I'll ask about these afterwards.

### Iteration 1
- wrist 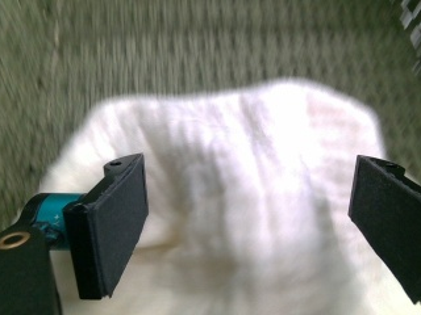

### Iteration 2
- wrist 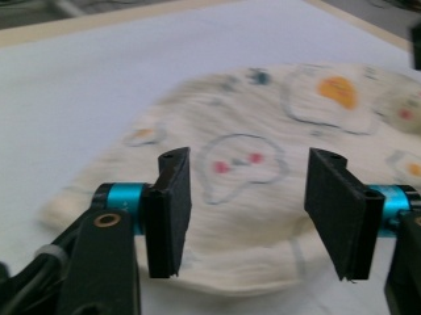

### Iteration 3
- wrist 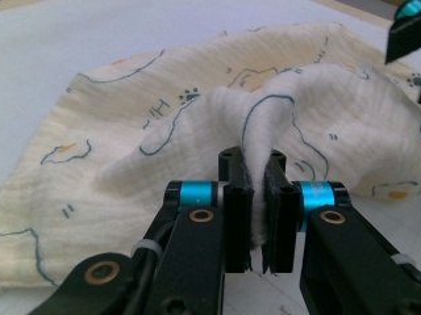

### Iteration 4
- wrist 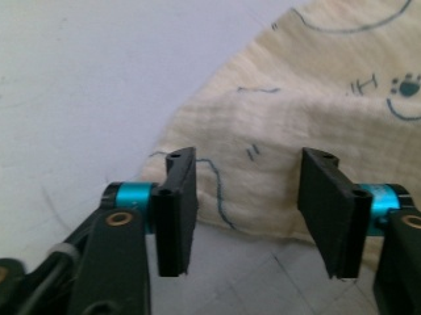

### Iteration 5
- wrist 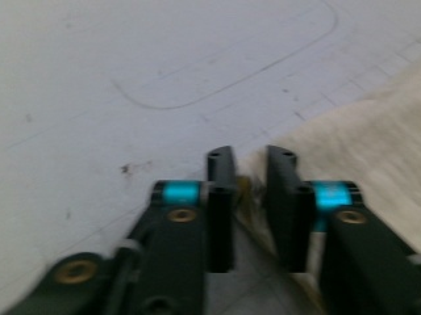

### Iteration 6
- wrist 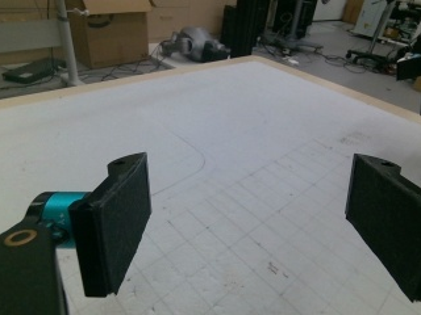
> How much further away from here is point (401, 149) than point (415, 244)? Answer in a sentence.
With point (415, 244) set to zero depth, point (401, 149) sits at 28.5cm.
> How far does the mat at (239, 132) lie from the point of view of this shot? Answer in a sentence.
In camera coordinates, the mat at (239, 132) has a depth of 35.1cm.
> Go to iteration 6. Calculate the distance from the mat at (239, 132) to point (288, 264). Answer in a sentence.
From the mat at (239, 132) to point (288, 264) it is 18.6cm.
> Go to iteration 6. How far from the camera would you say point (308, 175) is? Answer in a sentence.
The photo places point (308, 175) at a depth of 29.1cm.
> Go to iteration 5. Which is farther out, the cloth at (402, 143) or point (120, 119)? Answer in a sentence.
Seen from the camera, of the cloth at (402, 143) and point (120, 119) the further one is point (120, 119).
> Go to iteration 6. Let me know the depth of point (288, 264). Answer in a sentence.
Seen from the camera, point (288, 264) lies at a depth of 20.1cm.
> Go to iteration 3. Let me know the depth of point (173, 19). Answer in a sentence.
From where the picture was taken, point (173, 19) is about 30.8cm away.
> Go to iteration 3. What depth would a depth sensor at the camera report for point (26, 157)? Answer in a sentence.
The depth of point (26, 157) is 16.3cm.
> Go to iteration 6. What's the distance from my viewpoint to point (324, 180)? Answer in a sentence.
From the lens, point (324, 180) is about 28.6cm away.
